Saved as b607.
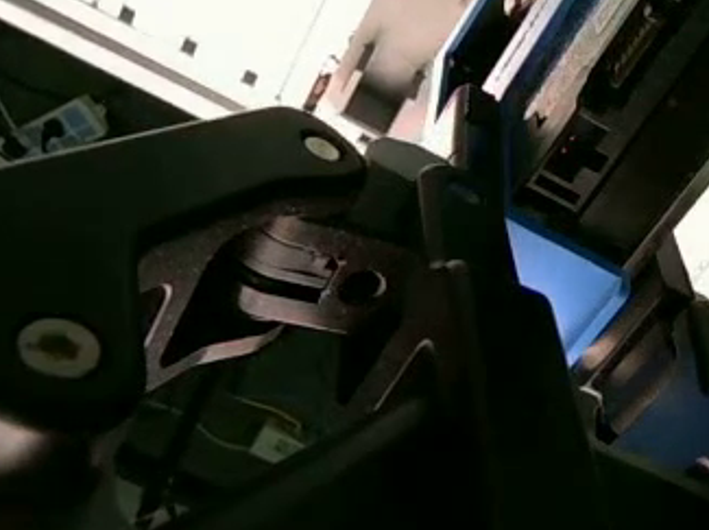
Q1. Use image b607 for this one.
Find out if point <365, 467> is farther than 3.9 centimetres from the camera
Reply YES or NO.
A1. YES

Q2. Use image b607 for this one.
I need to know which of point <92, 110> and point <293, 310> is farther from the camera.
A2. I think point <92, 110>.

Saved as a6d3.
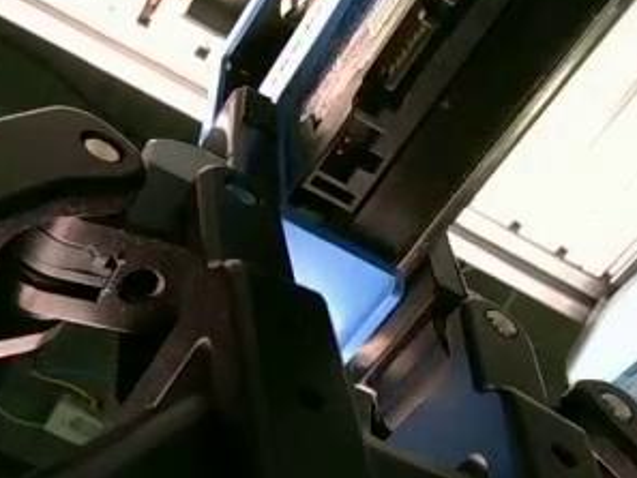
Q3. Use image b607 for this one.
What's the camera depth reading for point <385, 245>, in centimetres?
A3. Its depth is about 11 centimetres.

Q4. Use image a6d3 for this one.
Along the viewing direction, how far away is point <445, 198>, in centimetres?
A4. Somewhere near 14 centimetres.

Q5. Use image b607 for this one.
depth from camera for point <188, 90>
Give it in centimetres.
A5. Its depth is about 55 centimetres.

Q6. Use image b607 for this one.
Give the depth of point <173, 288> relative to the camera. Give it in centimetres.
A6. The camera is 10 centimetres from point <173, 288>.

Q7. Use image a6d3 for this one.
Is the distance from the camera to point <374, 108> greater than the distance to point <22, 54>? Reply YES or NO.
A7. NO

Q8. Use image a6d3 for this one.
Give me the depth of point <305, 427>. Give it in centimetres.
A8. Depth: 8 centimetres.

